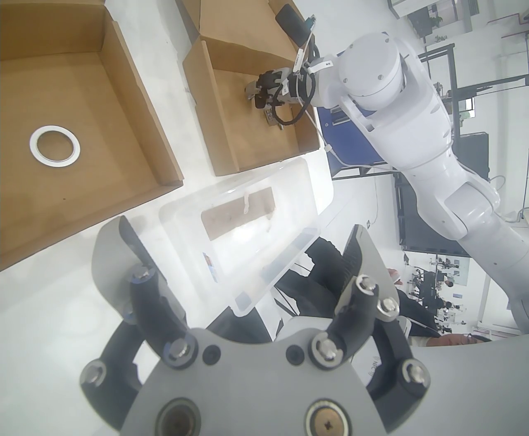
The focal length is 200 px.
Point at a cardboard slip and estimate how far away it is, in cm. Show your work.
Location: (231, 210)
Edges: (234, 199), (244, 224)
Size in pixels = sqrt((244 - 234)^2 + (224 - 199)^2) = 27 px
Real size ≈ 6.0 cm
Depth = focal length * real size / size in pixels = 200 * 6.0 / 27 = 44.4 cm
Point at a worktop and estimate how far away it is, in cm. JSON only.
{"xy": [54, 289], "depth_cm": 23.2}
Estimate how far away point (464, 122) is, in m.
3.853
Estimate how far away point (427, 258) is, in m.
4.614
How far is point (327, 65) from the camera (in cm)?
27.4
